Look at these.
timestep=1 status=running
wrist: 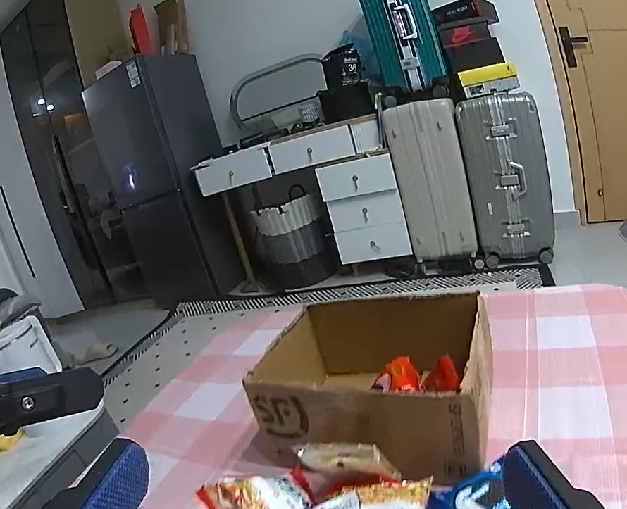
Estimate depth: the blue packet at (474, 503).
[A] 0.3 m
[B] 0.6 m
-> [A] 0.3 m
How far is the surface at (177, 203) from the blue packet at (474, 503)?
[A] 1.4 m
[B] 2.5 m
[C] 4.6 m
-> [B] 2.5 m
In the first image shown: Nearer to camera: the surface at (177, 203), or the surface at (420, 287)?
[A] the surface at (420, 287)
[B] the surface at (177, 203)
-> [A] the surface at (420, 287)
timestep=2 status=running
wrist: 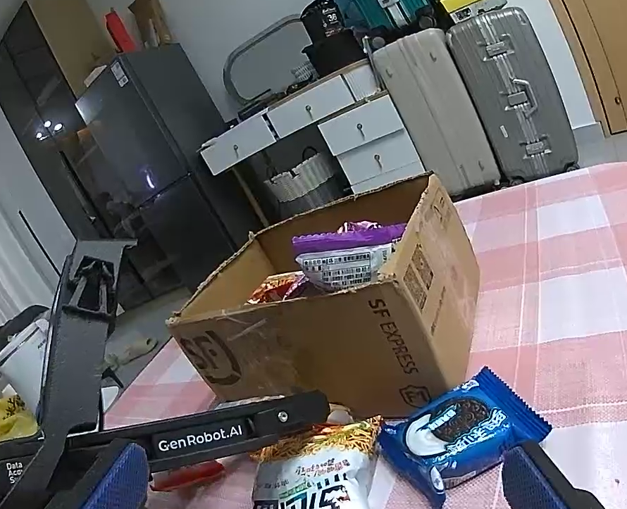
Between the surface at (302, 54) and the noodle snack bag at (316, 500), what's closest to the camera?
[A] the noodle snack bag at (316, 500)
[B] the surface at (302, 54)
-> [A] the noodle snack bag at (316, 500)
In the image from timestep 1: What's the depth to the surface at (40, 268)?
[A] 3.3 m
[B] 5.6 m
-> [A] 3.3 m
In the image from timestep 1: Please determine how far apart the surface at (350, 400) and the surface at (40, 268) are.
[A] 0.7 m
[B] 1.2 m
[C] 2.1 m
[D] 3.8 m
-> [D] 3.8 m
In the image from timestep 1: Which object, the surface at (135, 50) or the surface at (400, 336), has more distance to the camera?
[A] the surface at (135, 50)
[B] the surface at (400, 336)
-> [A] the surface at (135, 50)
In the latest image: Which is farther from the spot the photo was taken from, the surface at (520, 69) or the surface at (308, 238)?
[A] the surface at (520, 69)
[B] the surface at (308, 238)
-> [A] the surface at (520, 69)
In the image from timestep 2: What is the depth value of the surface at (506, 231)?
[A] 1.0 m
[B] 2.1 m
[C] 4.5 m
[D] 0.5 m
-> [D] 0.5 m
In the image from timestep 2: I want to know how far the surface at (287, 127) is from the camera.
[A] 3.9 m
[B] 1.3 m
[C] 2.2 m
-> [C] 2.2 m
